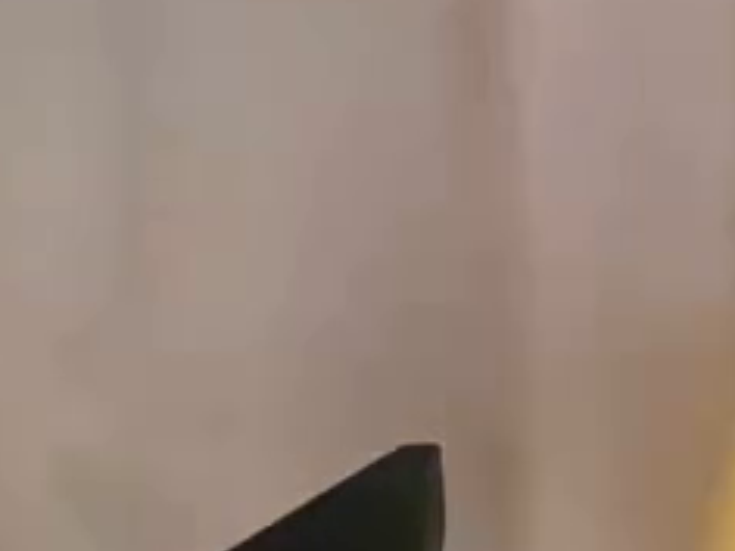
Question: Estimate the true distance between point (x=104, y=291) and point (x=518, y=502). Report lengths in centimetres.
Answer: 8.6

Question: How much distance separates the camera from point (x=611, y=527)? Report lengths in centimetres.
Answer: 19.4

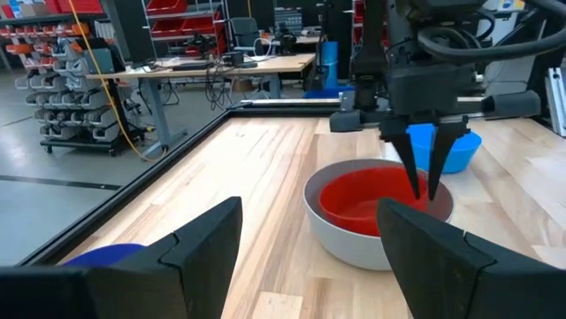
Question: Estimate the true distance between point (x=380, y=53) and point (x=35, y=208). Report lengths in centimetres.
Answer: 274.1

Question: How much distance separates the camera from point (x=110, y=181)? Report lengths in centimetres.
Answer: 253.3

